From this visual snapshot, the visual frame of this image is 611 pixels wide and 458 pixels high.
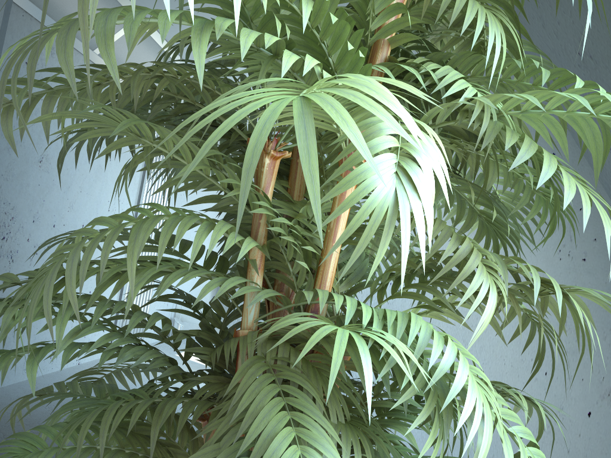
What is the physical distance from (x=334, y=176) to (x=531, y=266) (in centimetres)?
38

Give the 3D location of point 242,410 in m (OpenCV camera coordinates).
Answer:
(-0.07, 0.19, 0.55)

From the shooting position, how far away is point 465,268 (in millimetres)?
616

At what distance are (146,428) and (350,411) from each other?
28cm

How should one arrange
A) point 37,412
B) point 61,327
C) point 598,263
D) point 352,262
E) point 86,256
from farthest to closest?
point 37,412, point 598,263, point 61,327, point 86,256, point 352,262

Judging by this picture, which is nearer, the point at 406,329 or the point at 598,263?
the point at 406,329

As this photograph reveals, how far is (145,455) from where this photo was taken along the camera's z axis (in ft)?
2.10

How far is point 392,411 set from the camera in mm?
766

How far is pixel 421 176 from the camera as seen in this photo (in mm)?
431

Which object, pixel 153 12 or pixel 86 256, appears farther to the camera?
pixel 86 256

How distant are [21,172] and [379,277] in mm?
1762

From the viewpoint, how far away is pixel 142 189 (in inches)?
76.7

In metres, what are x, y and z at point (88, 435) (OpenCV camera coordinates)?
(-0.26, 0.25, 0.63)

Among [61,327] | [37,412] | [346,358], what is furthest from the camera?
[37,412]

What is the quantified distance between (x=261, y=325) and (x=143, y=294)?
3.68 feet

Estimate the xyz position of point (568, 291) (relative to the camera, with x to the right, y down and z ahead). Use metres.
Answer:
(0.36, 0.08, 0.71)

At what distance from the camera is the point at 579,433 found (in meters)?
1.66

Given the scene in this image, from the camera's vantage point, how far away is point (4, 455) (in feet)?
1.93

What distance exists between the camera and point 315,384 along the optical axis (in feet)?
2.02

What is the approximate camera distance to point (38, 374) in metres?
1.93

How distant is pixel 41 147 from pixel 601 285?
2.04 metres

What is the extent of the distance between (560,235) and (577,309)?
1.19 meters

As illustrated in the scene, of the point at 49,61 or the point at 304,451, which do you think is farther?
the point at 49,61
